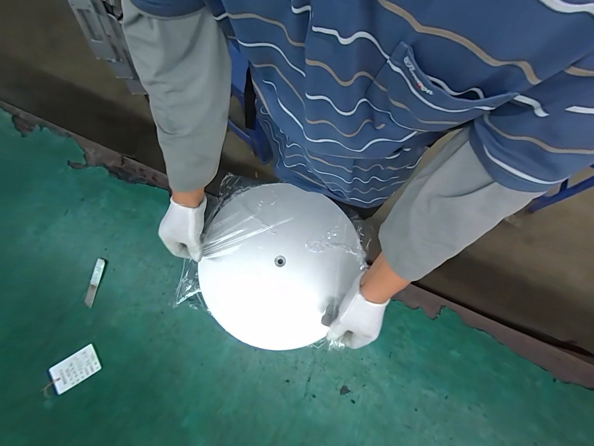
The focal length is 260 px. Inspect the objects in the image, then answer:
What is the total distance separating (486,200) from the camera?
268 mm

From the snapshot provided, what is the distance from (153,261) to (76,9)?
985 millimetres

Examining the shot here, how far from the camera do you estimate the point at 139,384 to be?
48.9cm

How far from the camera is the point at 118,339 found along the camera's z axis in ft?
1.658

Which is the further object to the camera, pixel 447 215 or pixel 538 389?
pixel 538 389

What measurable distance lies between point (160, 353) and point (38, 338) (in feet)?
0.790

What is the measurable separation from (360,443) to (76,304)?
605 millimetres

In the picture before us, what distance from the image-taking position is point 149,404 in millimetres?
479

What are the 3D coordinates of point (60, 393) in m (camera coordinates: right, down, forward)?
(-0.433, 0.311, 0.477)

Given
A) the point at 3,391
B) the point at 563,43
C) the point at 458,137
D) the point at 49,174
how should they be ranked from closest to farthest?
the point at 563,43, the point at 458,137, the point at 3,391, the point at 49,174

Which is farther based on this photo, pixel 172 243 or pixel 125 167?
pixel 125 167

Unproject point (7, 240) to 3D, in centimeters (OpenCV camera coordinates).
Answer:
(-60.1, 3.7, 54.0)

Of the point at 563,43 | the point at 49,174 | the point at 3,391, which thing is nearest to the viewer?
the point at 563,43

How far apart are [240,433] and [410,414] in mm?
313

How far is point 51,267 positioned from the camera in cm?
53.8

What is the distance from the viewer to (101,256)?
1.790 feet

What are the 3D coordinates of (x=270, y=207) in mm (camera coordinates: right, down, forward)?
(-58, -33, 561)

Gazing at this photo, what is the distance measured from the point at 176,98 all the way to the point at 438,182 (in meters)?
0.338

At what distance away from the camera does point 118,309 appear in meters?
0.524

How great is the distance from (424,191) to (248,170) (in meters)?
1.132

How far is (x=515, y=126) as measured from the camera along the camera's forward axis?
21.6 centimetres

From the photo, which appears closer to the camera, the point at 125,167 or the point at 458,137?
the point at 458,137

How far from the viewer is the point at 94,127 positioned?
4.799 ft
